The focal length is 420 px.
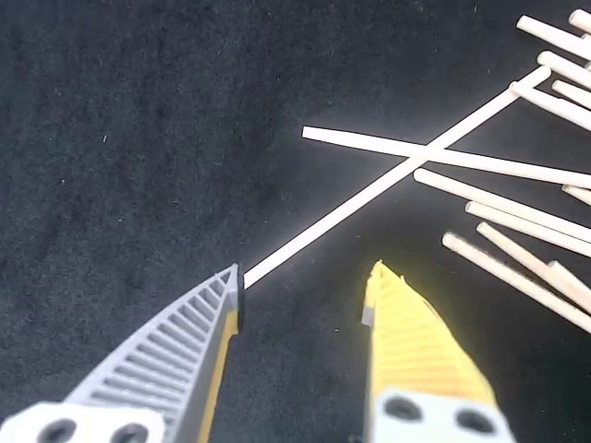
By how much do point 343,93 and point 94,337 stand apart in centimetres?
15.8

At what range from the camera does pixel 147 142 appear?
0.606ft

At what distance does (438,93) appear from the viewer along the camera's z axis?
0.179 metres

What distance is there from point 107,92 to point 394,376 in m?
0.163

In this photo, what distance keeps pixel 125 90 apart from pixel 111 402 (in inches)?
5.55

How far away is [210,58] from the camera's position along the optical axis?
0.180 meters

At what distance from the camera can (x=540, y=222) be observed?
0.182m

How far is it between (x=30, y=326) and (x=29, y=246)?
37 mm

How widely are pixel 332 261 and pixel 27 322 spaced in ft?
0.472

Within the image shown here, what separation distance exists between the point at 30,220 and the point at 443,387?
0.184 meters

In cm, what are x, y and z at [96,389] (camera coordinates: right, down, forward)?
(-3.7, 3.4, 8.3)

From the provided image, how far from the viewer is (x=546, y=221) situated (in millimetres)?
182

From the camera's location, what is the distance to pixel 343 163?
184 millimetres

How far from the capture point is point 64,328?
0.195m

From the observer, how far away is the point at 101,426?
0.069 meters

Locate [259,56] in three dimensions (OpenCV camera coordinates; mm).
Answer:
(-11, -68, 179)

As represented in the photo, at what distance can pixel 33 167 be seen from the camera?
0.187 m

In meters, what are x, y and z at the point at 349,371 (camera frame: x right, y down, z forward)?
(0.030, 0.072, 0.194)
